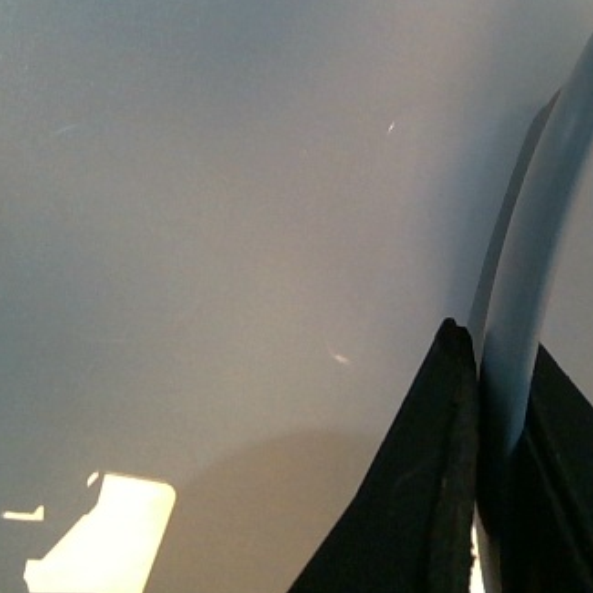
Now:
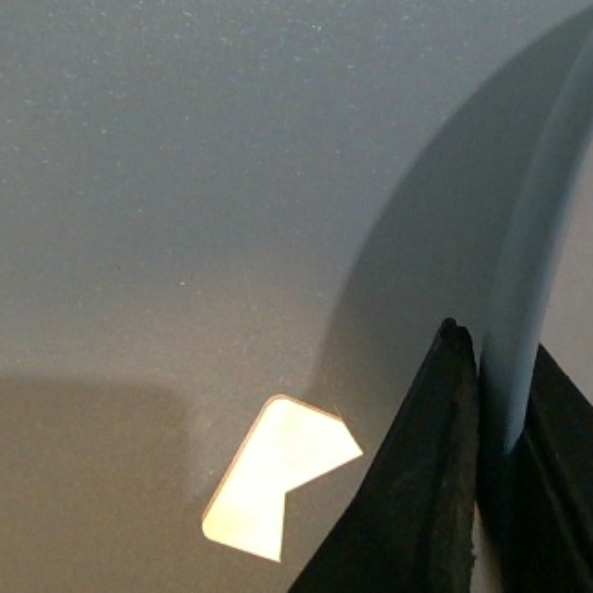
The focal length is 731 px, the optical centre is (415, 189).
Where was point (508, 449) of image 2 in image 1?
on the gripper
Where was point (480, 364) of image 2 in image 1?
on the gripper
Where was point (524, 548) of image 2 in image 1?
on the gripper
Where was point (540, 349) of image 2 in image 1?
on the gripper
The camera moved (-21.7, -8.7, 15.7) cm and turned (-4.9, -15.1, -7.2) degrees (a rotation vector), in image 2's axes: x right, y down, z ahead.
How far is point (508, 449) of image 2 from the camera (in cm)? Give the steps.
Same point in image 1: it moves with the camera, so can't triangulate
Depth ≈ 7.9 cm
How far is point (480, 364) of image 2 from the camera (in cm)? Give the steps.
Same point in image 1: it moves with the camera, so can't triangulate
Depth ≈ 8.6 cm
